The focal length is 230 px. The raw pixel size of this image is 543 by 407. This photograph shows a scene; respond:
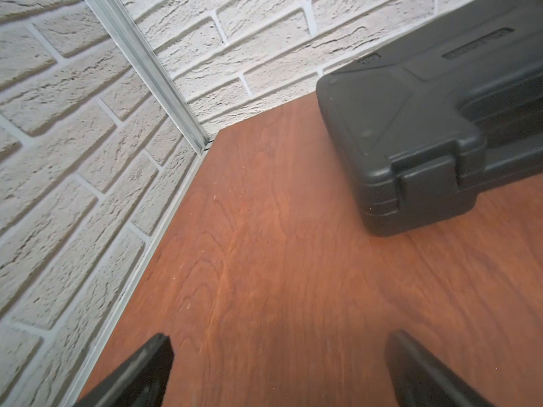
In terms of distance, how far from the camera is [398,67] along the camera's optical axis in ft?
0.66

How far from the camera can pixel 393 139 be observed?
0.14 m

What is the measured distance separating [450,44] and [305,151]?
17.0 centimetres

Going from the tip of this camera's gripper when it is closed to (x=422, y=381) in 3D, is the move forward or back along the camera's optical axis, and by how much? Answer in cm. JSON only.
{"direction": "back", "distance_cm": 2.6}

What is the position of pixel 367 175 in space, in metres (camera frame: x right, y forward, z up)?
(0.061, 0.141, 0.016)

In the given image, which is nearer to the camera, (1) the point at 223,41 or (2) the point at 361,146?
(2) the point at 361,146

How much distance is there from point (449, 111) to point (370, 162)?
0.06 metres

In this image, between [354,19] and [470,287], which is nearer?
[470,287]

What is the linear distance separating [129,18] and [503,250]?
0.58 metres

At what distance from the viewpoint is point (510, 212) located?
0.15m

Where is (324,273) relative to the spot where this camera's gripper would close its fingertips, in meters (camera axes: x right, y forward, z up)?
(0.038, 0.085, 0.000)

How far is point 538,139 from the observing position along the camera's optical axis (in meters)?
0.13

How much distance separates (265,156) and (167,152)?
22.9 centimetres

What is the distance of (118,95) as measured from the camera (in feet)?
1.28

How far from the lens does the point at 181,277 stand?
0.26m

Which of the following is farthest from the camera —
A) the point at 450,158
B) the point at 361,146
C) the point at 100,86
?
the point at 100,86

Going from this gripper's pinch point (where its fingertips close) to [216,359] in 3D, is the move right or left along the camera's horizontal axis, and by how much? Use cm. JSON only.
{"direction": "left", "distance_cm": 4.6}

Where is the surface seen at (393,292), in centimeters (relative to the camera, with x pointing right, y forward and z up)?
(8.1, 14.7, -5.6)

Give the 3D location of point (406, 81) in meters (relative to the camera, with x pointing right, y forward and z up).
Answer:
(0.109, 0.181, 0.092)

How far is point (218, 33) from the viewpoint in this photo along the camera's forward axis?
0.41 meters

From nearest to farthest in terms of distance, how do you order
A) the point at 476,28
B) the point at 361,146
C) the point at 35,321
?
the point at 361,146
the point at 476,28
the point at 35,321

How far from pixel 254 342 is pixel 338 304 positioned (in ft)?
0.22

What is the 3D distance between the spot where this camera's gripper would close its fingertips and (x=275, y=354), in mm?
77

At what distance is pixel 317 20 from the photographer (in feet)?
1.27

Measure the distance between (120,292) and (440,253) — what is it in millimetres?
392

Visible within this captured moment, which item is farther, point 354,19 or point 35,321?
point 354,19

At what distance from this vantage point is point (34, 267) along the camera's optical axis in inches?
10.34
